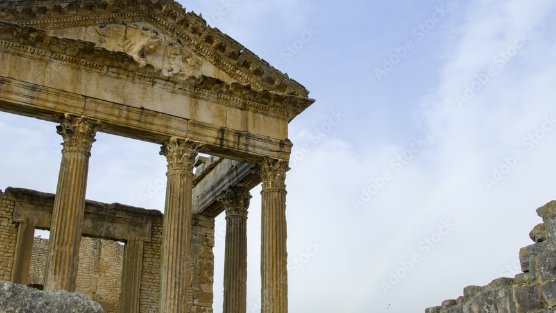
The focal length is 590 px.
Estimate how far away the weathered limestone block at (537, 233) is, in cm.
903.9
